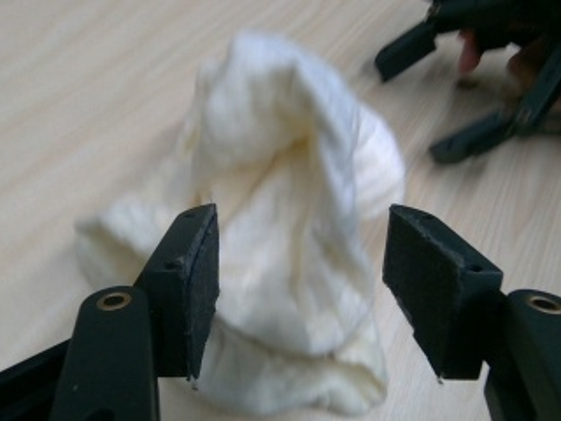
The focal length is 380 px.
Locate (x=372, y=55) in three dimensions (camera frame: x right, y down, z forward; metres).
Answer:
(0.068, -0.116, 0.285)

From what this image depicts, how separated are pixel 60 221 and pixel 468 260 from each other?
16.3 cm

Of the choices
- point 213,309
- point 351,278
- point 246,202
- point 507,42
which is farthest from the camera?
point 507,42

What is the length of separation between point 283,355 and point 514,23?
225 mm

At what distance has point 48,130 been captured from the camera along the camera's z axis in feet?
0.62

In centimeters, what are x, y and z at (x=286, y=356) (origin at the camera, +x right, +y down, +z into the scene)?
(0.2, 5.7, 14.8)

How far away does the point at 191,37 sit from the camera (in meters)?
0.25

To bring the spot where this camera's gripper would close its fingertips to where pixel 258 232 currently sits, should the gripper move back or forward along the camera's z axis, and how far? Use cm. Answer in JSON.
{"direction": "forward", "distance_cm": 4.8}

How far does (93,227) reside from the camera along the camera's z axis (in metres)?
0.16

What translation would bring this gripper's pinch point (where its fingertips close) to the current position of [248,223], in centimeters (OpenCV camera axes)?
(-2.0, -0.2, 5.0)

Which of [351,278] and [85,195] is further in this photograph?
[85,195]

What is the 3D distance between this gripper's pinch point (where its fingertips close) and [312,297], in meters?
0.04

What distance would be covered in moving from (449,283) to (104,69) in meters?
0.22

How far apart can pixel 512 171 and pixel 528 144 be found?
0.03 meters

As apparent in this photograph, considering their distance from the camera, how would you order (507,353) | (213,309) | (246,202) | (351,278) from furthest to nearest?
(246,202) → (351,278) → (213,309) → (507,353)

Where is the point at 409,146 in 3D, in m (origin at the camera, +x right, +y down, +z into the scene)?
(0.081, -0.040, 0.241)

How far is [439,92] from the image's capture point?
0.28 metres

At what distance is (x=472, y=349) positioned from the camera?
0.07m

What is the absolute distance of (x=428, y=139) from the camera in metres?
0.25

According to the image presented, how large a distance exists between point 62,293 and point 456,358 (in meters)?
0.14

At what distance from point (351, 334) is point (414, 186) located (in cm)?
11.0

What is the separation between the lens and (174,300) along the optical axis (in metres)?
0.07

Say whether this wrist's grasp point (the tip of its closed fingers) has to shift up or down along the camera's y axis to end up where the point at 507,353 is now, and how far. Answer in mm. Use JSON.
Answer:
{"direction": "down", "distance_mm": 17}

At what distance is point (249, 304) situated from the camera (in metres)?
0.15

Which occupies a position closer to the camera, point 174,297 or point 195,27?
point 174,297

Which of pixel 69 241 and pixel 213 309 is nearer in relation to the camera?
pixel 213 309

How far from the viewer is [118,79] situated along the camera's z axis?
217mm
